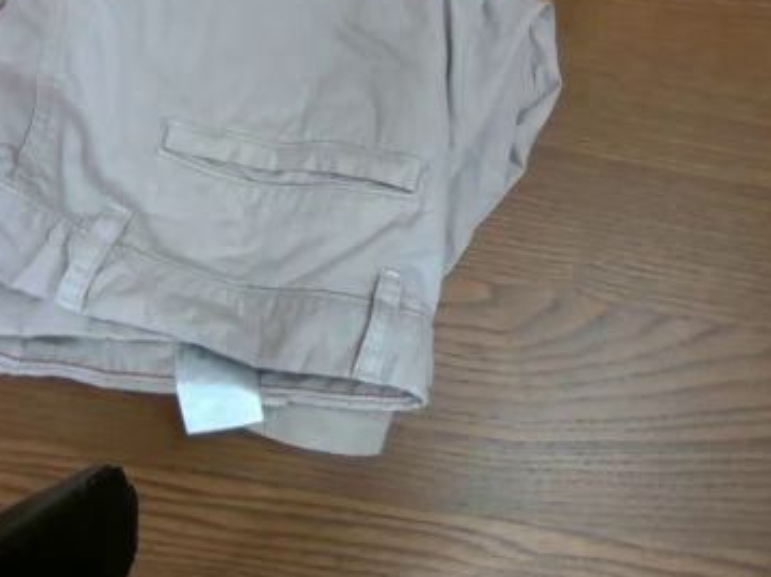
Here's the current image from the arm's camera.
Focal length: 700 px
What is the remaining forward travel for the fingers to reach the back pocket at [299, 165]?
26.5 cm
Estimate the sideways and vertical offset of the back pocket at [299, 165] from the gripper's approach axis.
left: 8.6 cm, down: 4.1 cm
